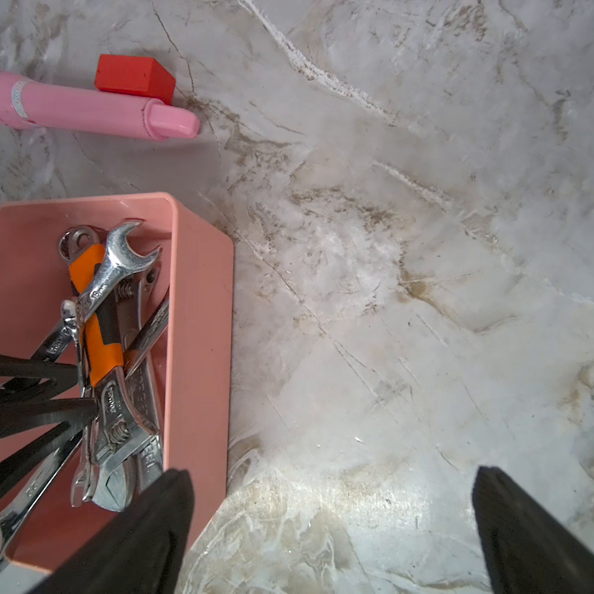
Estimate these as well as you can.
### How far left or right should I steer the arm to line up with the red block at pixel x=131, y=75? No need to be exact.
18 cm to the left.

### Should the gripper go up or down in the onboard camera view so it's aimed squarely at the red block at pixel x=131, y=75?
Up.

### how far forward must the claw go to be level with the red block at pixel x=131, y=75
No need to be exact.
27 cm.

